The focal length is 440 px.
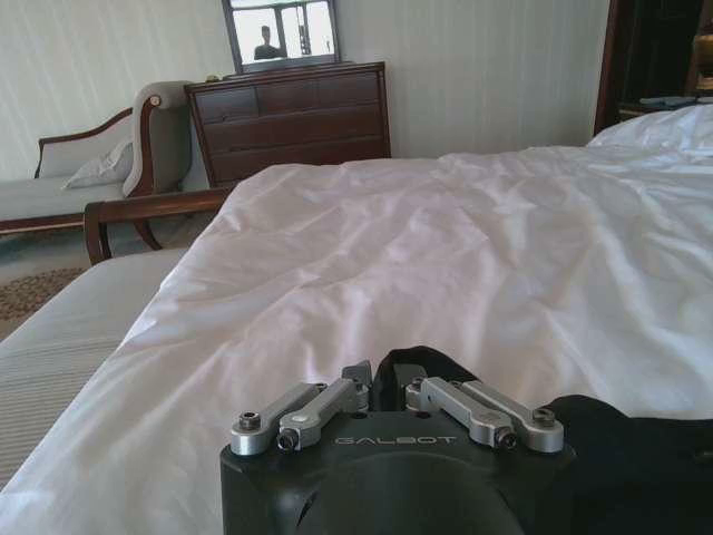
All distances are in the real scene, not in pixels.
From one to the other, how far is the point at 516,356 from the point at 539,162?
34.03 inches

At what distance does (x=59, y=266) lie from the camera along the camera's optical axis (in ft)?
8.04

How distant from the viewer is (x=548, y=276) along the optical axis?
52.3 cm

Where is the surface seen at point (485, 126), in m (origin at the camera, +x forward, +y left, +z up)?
(3.116, -0.900, 1.045)

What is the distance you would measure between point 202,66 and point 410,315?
2.95 meters

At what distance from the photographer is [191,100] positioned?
2.49 metres

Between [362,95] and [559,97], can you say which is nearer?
[362,95]

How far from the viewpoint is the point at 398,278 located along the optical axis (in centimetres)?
55.4

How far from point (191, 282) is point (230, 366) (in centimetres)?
21.4

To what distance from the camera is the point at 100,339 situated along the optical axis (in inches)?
32.71

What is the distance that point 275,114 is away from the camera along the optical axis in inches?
100.45

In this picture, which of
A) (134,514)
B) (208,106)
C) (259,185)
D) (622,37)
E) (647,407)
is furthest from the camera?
(622,37)

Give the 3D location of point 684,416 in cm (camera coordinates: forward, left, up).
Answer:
(32.4, -24.2, -10.6)

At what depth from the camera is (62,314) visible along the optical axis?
3.089 ft

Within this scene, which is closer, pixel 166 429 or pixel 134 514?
pixel 134 514

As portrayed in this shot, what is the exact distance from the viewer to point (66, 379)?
2.385 ft

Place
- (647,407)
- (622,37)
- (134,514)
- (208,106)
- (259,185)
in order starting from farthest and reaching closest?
(622,37), (208,106), (259,185), (647,407), (134,514)

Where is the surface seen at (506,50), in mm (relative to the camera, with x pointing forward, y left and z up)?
(2920, -989, 1491)

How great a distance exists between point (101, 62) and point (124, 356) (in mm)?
3093

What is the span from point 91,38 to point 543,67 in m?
2.94

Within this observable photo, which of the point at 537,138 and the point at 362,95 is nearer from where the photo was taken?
the point at 362,95

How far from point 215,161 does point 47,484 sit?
8.440 feet

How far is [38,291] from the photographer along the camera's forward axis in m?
2.17
